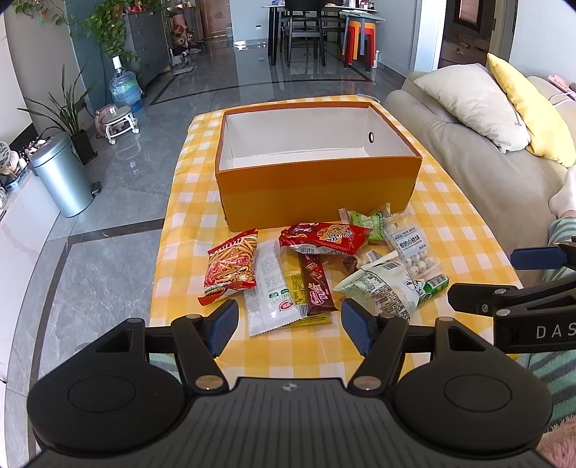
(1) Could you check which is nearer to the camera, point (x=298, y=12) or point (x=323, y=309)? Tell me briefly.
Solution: Of point (x=298, y=12) and point (x=323, y=309), the lower depth value goes to point (x=323, y=309).
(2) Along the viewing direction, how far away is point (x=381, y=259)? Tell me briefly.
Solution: The camera is separated from point (x=381, y=259) by 32.7 cm.
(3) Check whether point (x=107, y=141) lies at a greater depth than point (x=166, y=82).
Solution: No.
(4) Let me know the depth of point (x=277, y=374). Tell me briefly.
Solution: Measured from the camera, point (x=277, y=374) is 27.4 cm away.
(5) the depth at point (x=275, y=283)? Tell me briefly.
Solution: Looking through the camera, point (x=275, y=283) is about 33.1 cm away.
